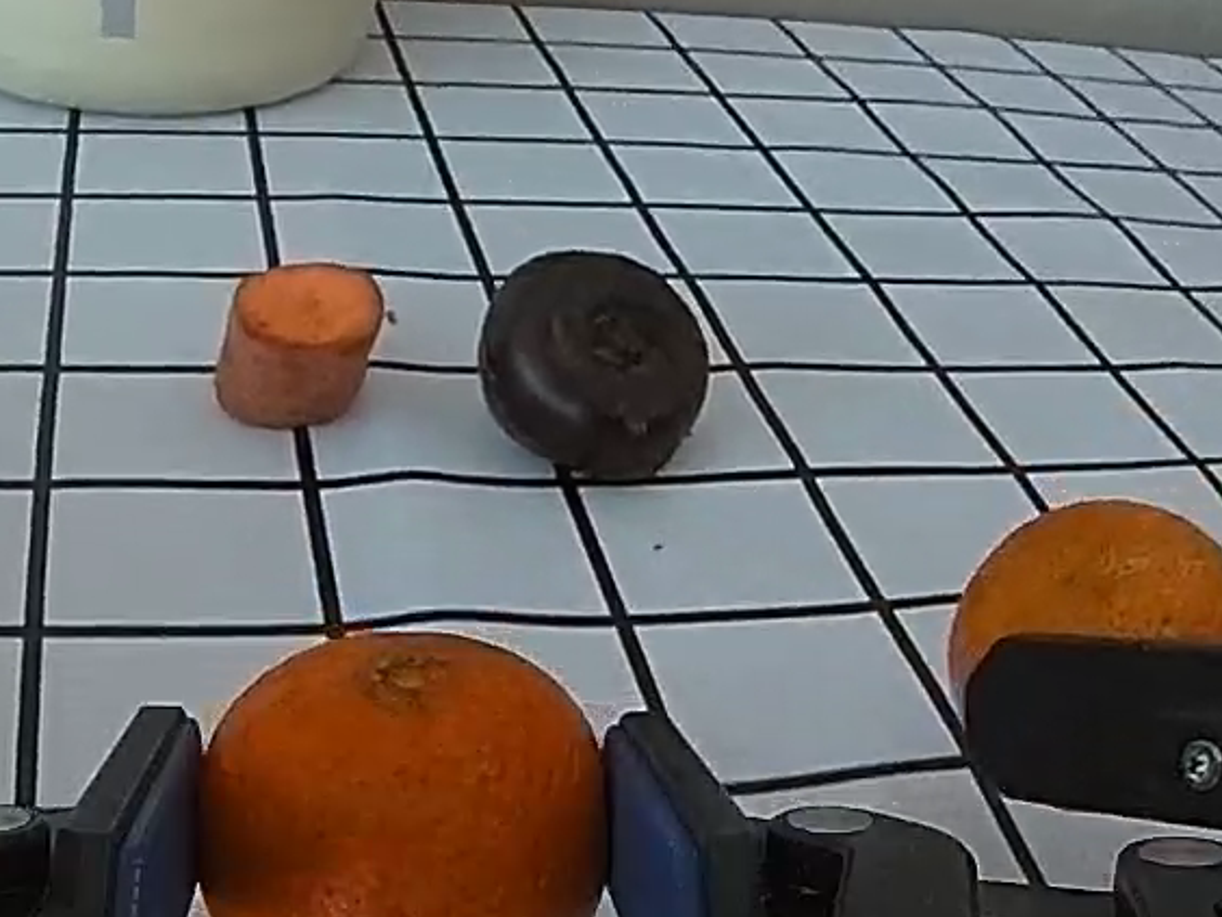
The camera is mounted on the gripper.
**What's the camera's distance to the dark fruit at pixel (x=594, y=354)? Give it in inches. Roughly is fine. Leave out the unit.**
11

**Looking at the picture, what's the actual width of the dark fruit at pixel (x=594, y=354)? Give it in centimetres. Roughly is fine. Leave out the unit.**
4

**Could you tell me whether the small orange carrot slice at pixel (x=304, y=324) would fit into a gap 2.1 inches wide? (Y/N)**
Y

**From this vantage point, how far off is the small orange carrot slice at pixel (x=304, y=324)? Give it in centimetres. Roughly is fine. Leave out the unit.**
29

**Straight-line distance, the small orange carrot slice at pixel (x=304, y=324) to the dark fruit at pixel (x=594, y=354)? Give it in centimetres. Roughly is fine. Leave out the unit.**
5

